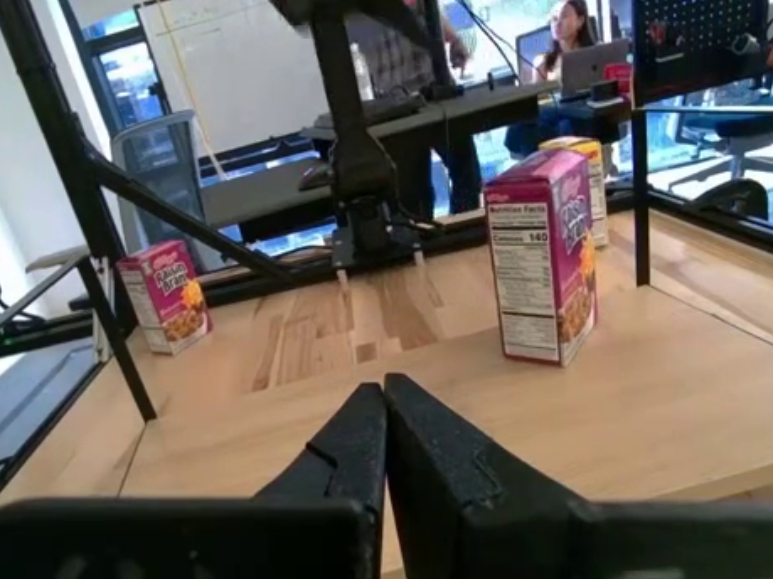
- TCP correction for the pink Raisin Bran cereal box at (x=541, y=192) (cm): 11.2 right, then 0.3 up
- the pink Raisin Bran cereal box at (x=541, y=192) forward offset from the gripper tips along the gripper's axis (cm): 23.1
